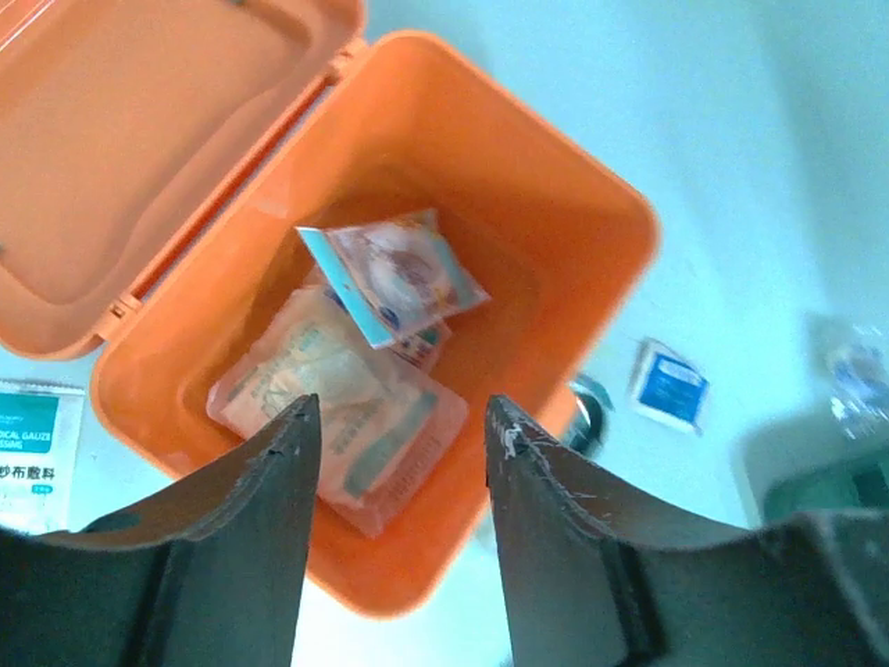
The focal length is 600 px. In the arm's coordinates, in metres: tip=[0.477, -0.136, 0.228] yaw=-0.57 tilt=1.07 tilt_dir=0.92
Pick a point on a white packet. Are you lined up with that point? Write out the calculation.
White packet: pixel (15, 466)
Spot straight below the gripper: (356, 432)
Gap right in the picture ≈ -0.186 m
Gap up in the picture ≈ -0.017 m
Picture right, in the arm's axes = (cos(yaw), sin(yaw)) = (cos(-0.57), sin(-0.57)) = (0.842, -0.540)
Picture up, in the arm's axes = (-sin(yaw), cos(yaw)) = (0.540, 0.842)
Move = gap right × picture right + gap up × picture up = -0.186 × (0.842, -0.540) + (-0.017) × (0.540, 0.842) = (-0.166, 0.086) m
Target = tip + move = (0.477, -0.136) + (-0.166, 0.086) = (0.311, -0.050) m
Distance to move = √((-0.166)² + 0.086²) = 0.187 m
Lined up (within 0.02 m)? 0.187 ≥ 0.02, so no
